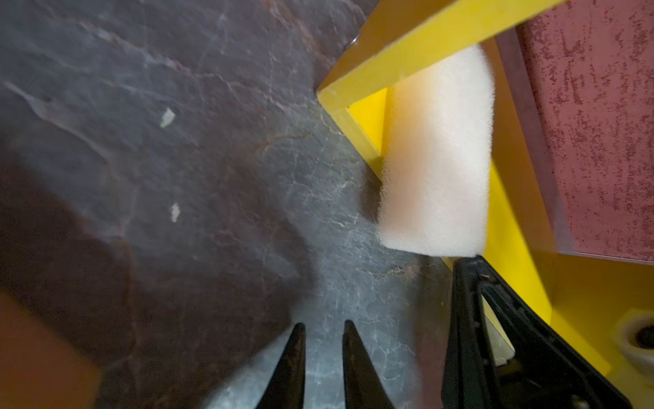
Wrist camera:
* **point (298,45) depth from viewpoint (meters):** 0.106
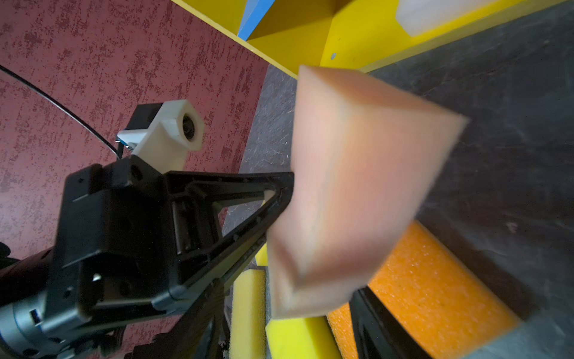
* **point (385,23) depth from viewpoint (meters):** 0.228
